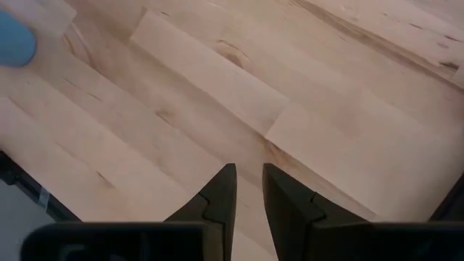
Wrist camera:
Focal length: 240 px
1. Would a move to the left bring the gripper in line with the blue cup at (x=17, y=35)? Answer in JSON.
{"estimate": true}
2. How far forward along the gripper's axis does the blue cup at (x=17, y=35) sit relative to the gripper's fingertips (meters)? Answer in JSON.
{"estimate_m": 0.190}
